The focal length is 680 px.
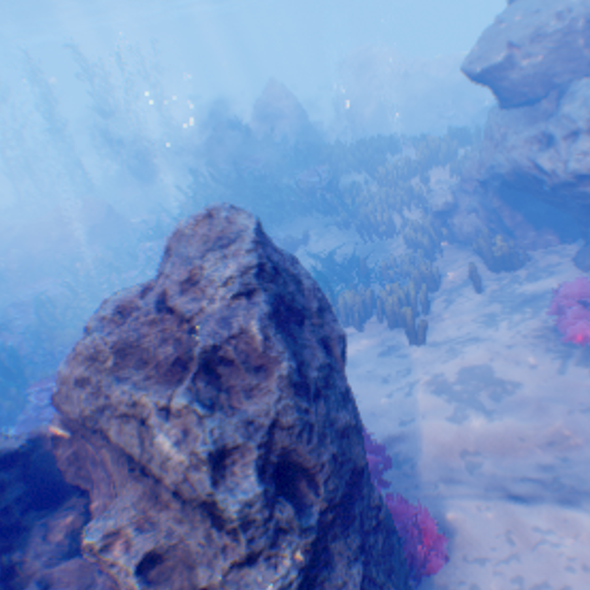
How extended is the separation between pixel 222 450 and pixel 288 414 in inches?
20.2

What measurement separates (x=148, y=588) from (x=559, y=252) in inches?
419

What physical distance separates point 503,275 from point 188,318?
31.0 feet

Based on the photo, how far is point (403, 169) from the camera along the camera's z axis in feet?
59.0

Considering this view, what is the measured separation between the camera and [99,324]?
4829 mm

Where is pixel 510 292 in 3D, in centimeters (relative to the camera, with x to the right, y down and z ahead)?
(399, -4, 1205)

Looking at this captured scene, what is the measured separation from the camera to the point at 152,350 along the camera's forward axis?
4736 mm

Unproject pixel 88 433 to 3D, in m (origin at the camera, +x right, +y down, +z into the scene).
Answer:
(-1.39, 0.96, 5.03)

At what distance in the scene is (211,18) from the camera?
72039 mm

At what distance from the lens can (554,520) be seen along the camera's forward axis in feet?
22.9

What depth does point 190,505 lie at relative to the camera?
4.35 m

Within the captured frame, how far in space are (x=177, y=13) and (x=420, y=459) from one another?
63667 millimetres

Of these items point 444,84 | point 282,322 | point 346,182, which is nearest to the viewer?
point 282,322

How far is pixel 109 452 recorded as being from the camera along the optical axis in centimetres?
497

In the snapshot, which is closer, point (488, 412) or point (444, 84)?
point (488, 412)

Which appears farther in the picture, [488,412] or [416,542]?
[488,412]

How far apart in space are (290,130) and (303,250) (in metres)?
13.1

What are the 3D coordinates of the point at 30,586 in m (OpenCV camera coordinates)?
(-1.81, 2.06, 5.21)

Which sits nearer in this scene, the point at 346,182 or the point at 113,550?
the point at 113,550

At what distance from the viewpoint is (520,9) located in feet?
39.8

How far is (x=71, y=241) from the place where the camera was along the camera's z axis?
82.4ft

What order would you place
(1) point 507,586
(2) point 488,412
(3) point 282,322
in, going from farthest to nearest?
(2) point 488,412
(1) point 507,586
(3) point 282,322

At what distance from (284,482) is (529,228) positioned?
33.7ft
